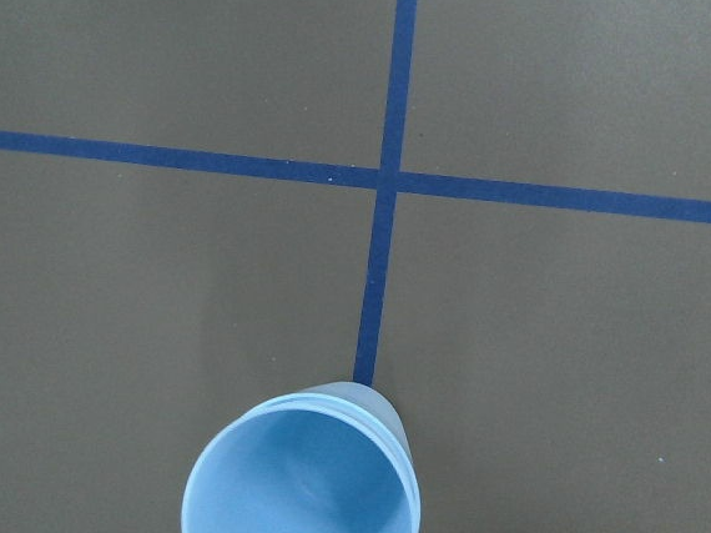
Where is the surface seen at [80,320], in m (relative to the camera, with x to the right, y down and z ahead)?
(-0.145, 0.028, 0.303)

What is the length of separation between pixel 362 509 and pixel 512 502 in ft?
0.23

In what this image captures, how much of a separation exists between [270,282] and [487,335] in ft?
0.36

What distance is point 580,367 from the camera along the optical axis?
0.27 meters

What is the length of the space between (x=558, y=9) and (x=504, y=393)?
0.18 m

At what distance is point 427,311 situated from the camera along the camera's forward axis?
0.28 meters

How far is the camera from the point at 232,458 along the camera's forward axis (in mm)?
218

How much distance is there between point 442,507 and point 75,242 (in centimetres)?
23.0

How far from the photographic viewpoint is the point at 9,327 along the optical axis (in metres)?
0.31

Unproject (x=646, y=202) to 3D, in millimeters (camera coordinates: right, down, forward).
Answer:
(134, -29, 263)

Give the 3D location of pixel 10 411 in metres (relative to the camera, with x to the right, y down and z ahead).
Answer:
(-0.185, 0.077, 0.308)

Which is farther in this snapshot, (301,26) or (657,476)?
(301,26)

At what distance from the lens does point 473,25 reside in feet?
0.91

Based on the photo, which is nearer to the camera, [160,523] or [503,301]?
[503,301]

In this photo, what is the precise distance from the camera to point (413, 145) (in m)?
0.28

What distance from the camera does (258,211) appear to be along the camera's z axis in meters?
0.29

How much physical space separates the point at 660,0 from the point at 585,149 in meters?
0.08

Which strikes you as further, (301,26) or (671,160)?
(301,26)

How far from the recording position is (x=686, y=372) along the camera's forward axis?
26.0cm

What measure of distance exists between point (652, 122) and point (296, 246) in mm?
177

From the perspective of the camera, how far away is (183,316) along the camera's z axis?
0.967 feet
